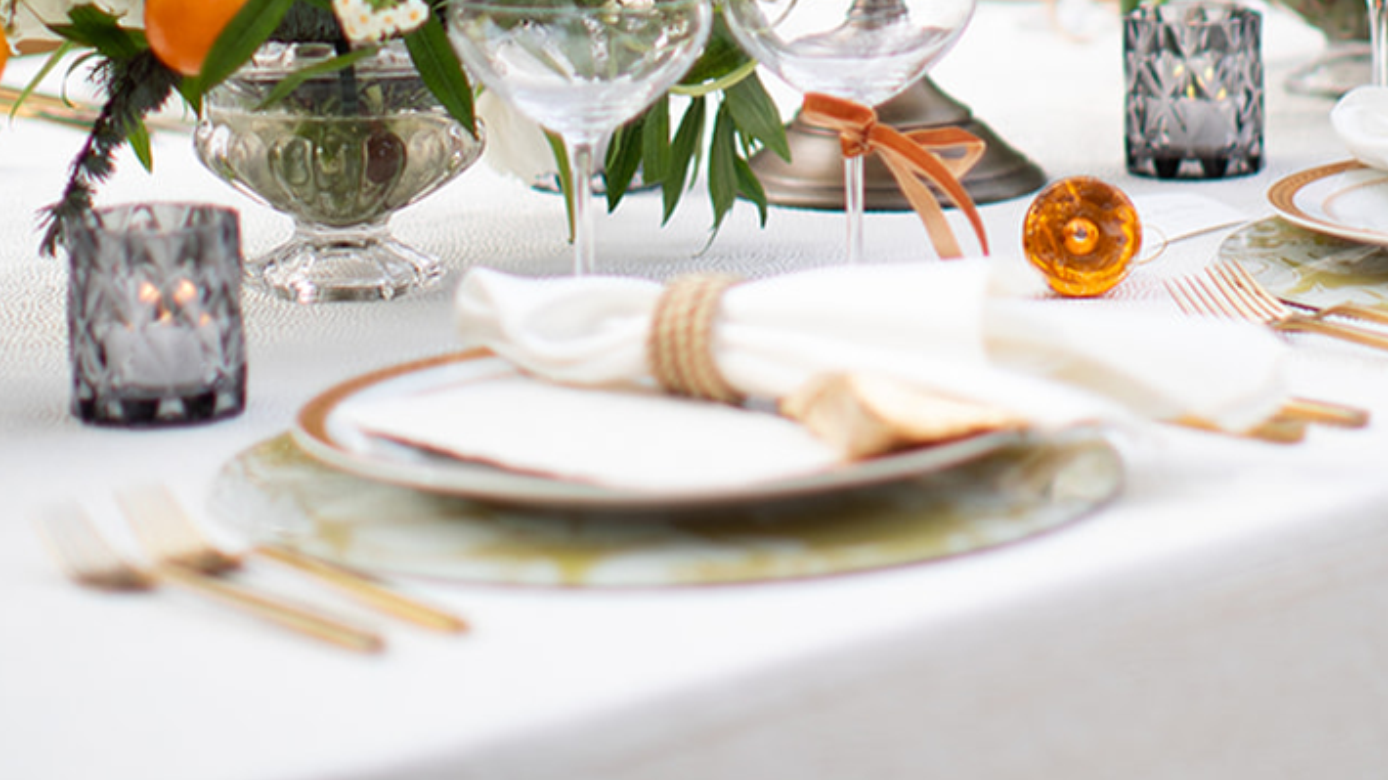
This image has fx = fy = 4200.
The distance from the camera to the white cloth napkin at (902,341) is 153 cm.
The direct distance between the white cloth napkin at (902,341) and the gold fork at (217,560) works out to 26 cm.
